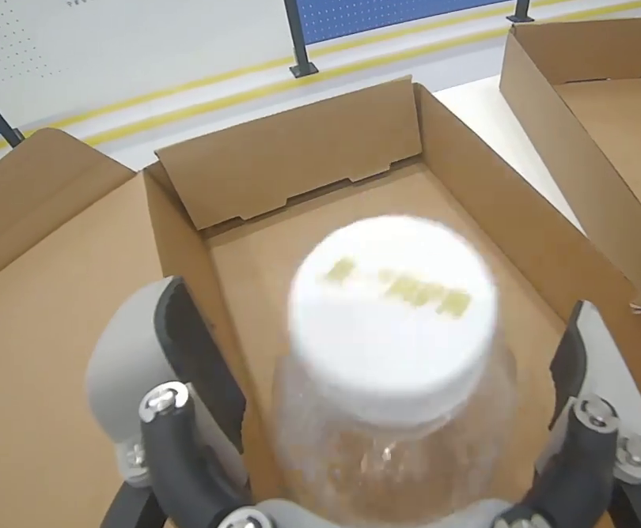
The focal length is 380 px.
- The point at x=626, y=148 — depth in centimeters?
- Maybe 32 cm.
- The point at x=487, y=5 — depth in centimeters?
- Maybe 225 cm.
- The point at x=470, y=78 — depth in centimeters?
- Maybe 192 cm.
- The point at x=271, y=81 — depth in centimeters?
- Maybe 217 cm.
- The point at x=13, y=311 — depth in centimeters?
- Maybe 27 cm.
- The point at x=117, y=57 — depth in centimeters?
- Maybe 198 cm.
